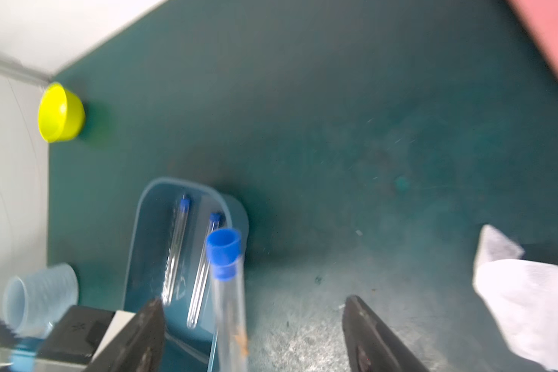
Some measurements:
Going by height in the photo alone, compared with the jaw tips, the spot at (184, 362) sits lower.
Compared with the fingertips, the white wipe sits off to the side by 23.9 cm right.
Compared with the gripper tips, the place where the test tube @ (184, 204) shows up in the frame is higher.
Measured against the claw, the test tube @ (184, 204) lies left.
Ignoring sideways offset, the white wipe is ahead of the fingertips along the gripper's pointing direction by 7.8 cm.
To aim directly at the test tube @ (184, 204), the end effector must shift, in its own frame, down.
